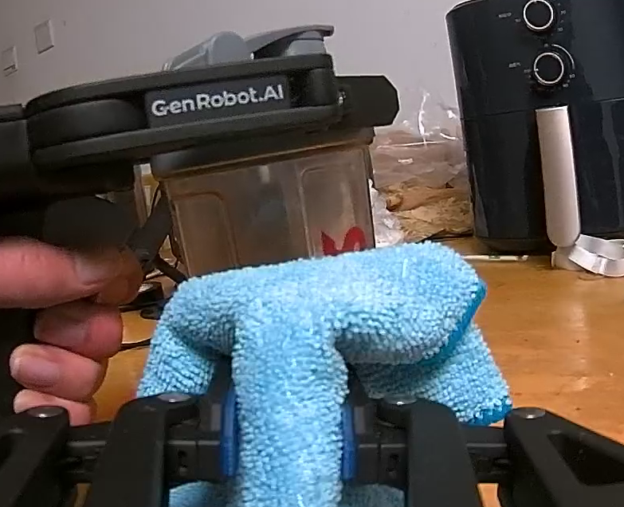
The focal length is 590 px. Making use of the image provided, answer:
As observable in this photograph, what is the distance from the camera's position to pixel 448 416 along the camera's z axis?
0.090 meters

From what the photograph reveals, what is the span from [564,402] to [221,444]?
0.869 feet

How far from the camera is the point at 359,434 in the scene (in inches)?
3.68

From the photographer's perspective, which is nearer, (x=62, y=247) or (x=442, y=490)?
(x=442, y=490)

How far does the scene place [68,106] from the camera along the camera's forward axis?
5.56 inches

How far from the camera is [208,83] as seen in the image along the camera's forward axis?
0.485ft

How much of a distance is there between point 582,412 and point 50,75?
5.828 feet

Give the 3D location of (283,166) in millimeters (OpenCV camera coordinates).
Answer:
(-11, -33, 225)

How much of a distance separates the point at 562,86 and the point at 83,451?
0.588 metres

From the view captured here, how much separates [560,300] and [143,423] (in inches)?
17.51

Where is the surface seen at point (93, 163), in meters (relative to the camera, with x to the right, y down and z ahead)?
(-0.059, -0.024, 0.152)

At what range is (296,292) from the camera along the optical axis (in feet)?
0.346

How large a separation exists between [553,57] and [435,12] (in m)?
0.551

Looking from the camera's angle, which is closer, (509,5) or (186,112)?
(186,112)

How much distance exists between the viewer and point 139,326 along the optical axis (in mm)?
609

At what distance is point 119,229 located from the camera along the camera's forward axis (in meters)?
0.200

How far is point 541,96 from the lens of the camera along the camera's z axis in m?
0.565

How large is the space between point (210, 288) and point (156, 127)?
2.21 inches

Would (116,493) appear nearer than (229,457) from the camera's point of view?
Yes

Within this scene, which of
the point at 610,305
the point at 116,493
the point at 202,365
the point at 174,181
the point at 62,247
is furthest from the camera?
the point at 610,305

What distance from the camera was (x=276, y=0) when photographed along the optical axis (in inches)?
47.10

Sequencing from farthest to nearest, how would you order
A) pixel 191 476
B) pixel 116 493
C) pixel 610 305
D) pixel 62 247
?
pixel 610 305 > pixel 62 247 > pixel 191 476 > pixel 116 493

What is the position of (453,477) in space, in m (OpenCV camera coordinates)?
(0.019, 0.029, 0.072)
